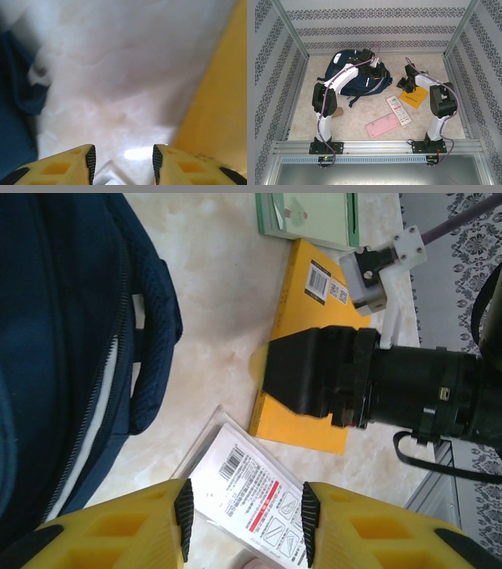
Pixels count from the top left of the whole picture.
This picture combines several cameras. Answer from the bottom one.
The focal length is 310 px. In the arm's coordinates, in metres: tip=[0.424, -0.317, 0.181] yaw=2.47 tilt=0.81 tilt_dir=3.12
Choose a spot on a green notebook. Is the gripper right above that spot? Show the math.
Green notebook: at (310, 216)
Where the gripper would land: (125, 441)
Gap right in the image ≈ 0.211 m
Gap up in the image ≈ 0.221 m
Image right, in the arm's axes = (cos(yaw), sin(yaw)) = (cos(2.47), sin(2.47)) = (-0.783, 0.622)
Image up, in the arm's axes = (-sin(yaw), cos(yaw)) = (-0.622, -0.783)
Move = gap right × image right + gap up × image up = 0.211 × (-0.783, 0.622) + 0.221 × (-0.622, -0.783) = (-0.303, -0.042) m
Target = tip + move = (0.424, -0.317) + (-0.303, -0.042) = (0.121, -0.359) m
Length of the move = √((-0.303)² + (-0.042)²) = 0.306 m
Lined up (within 0.02 m)? 0.306 ≥ 0.02, so no
